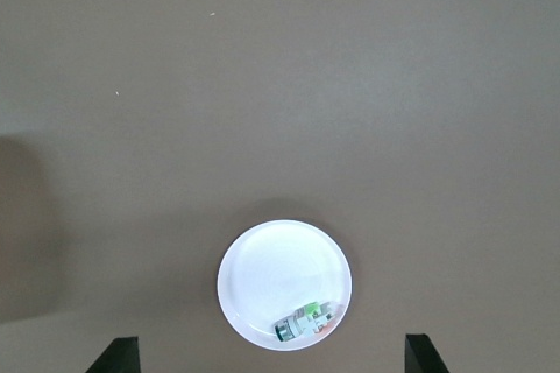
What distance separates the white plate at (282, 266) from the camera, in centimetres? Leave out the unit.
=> 63
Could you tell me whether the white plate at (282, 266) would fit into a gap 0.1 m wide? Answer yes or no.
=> No.
